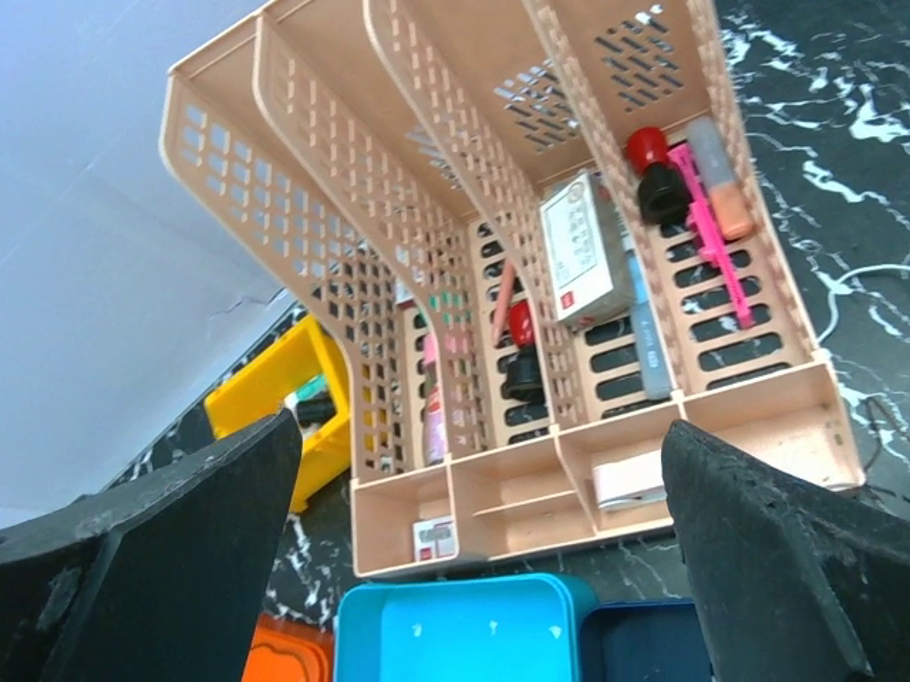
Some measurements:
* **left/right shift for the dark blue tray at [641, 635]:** Right 106 millimetres.
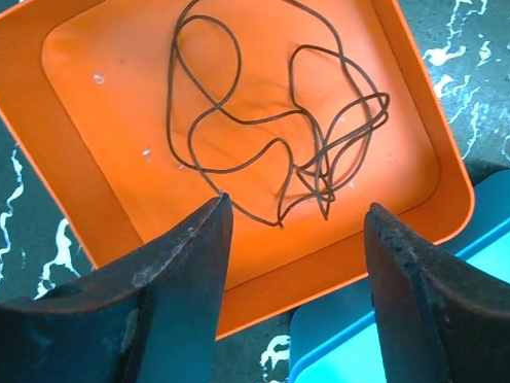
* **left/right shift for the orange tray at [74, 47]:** Left 125 millimetres.
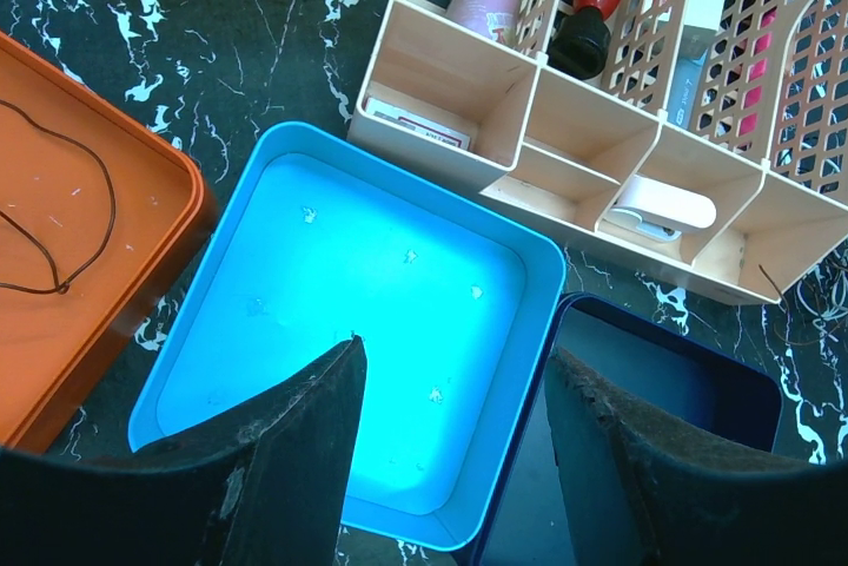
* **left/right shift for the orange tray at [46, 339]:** Left 214 millimetres.
